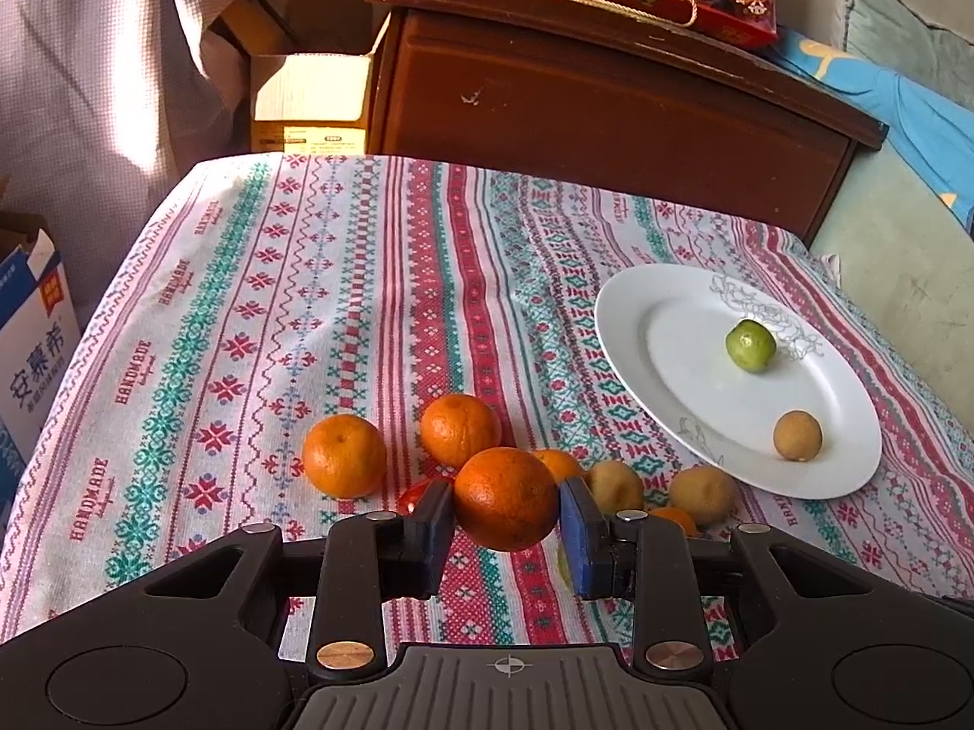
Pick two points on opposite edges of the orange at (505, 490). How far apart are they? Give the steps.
Actual size ~ 2.8 cm
Edge pixels: (505, 447), (505, 551)
Apparent size = 551 - 447 = 104 px
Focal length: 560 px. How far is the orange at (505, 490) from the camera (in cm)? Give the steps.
Depth = focal length * actual size / apparent size = 560 * 2.8 / 104 = 15.1 cm
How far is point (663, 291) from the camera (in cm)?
37.3
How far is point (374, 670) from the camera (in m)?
0.058
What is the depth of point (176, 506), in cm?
18.3
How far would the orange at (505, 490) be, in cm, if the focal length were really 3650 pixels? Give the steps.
Depth = focal length * actual size / apparent size = 3650 * 2.8 / 104 = 98.3 cm
